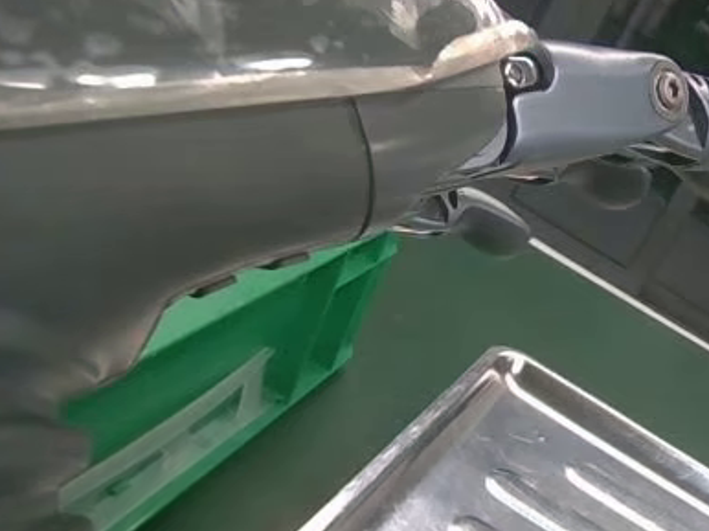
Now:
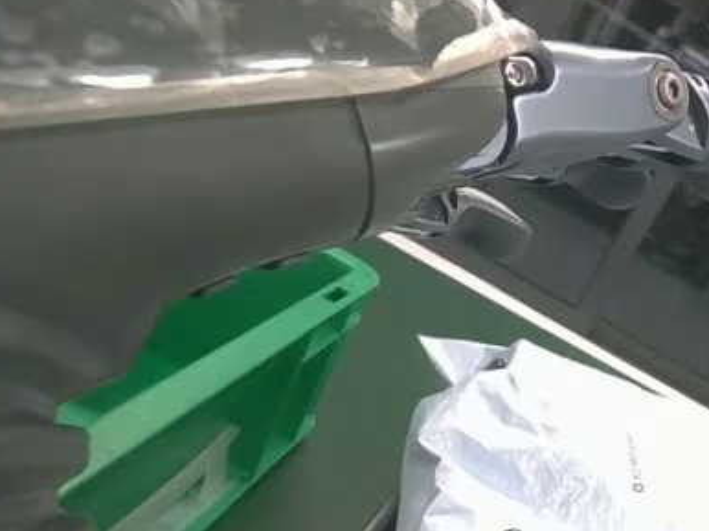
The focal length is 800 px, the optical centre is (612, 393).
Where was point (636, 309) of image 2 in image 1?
[690, 273]
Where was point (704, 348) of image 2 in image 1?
out of view
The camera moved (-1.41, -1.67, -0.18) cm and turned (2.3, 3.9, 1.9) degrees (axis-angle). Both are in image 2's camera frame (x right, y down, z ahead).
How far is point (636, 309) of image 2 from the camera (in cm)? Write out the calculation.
Match in image 1: (690, 273)
Lens distortion: small
With the camera's turn undone = (690, 273) rotated by (-2.3, -3.9, -1.9) degrees = (632, 304)
Disparity in y = 304 - 309 = -5 px, too small to triangulate
Depth by eye ≈ 265.3 cm
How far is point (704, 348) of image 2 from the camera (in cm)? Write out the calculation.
Match in image 1: out of view, so can't triangulate
Depth by eye ≈ 269.4 cm
